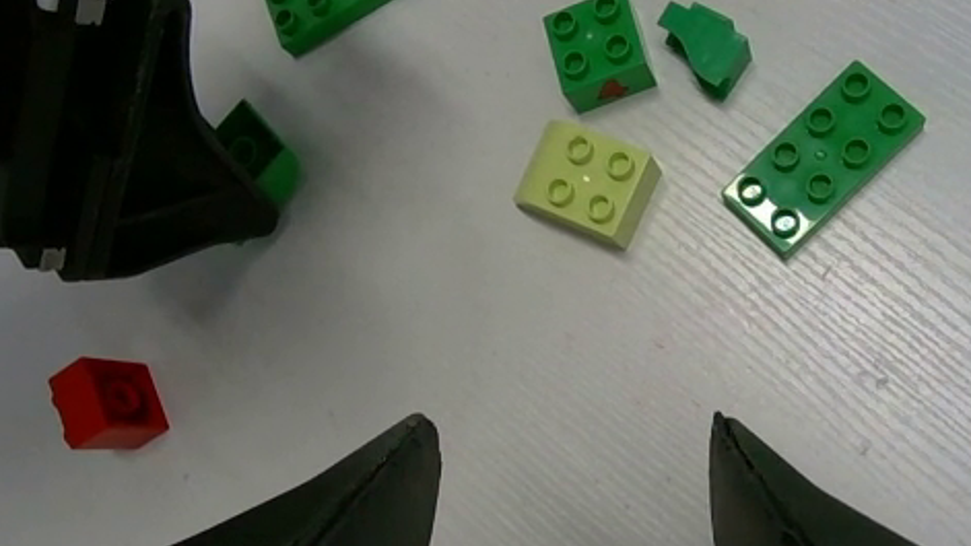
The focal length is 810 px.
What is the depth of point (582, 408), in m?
0.29
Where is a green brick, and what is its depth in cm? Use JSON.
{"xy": [860, 122], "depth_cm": 26.6}
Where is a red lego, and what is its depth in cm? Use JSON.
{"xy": [108, 404], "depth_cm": 31.3}
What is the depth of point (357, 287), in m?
0.32
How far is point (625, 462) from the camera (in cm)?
28.3
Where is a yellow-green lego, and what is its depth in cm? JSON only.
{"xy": [590, 180], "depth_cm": 27.8}
